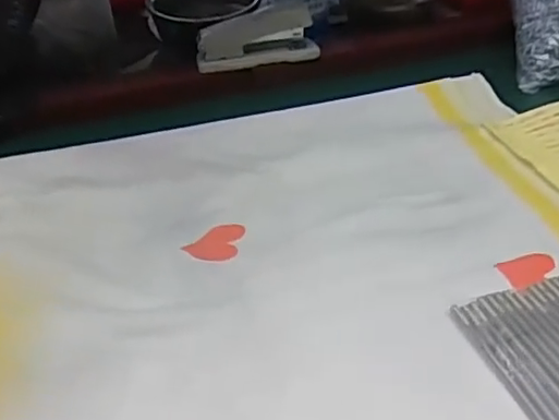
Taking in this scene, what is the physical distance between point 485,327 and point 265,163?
241 mm

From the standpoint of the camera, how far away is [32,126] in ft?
2.150

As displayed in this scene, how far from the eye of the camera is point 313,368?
379 millimetres

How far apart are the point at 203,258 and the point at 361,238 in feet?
0.373

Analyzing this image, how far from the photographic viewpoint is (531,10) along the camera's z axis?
0.661 m

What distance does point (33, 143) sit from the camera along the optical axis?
663mm

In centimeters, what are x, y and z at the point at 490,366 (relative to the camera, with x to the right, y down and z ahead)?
(11.7, 8.7, 36.5)

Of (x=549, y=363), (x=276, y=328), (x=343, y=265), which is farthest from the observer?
(x=343, y=265)

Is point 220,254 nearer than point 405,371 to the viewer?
No

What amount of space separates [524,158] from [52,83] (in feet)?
1.475

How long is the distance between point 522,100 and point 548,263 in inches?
10.71

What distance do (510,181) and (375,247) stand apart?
12.8 centimetres

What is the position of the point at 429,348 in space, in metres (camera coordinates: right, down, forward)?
(0.088, 0.081, 0.383)

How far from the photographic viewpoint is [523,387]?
350mm

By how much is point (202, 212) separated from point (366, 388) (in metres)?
0.203

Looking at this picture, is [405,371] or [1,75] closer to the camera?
[405,371]

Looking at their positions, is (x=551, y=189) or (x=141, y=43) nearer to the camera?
(x=551, y=189)

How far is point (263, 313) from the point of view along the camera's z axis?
41.4cm

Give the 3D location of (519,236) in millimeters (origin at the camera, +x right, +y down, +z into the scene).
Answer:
(167, 18, 460)

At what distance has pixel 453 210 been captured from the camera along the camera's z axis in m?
0.487

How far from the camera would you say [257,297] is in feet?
1.398

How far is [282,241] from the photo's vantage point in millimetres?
470

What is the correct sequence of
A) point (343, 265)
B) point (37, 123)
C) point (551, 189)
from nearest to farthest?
point (343, 265) < point (551, 189) < point (37, 123)
